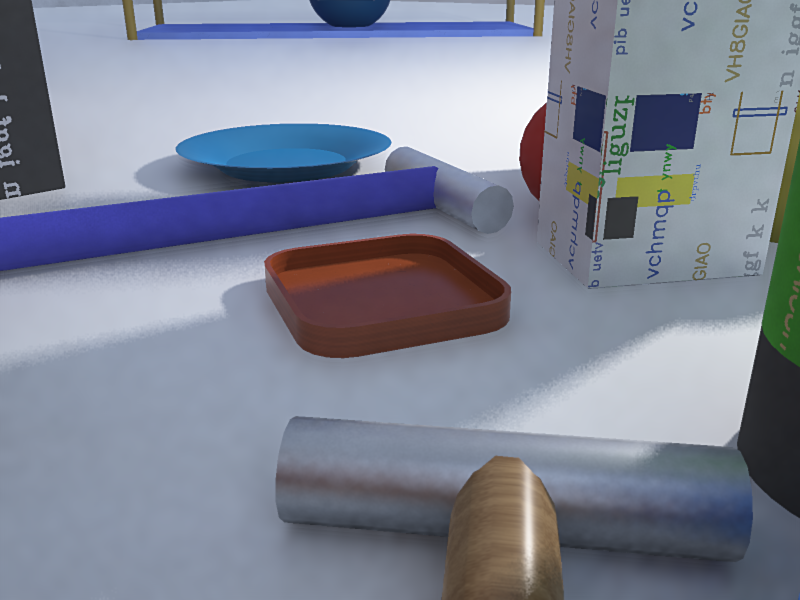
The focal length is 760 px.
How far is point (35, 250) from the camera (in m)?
0.354
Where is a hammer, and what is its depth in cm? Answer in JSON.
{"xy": [254, 212], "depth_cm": 39.5}
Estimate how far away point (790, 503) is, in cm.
19.9
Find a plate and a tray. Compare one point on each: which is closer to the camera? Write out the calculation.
Plate: at (284, 150), depth ≈ 58.7 cm
Tray: at (384, 293), depth ≈ 32.9 cm
Compare the depths: 32.9 < 58.7
Answer: tray
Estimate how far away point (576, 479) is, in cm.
17.5
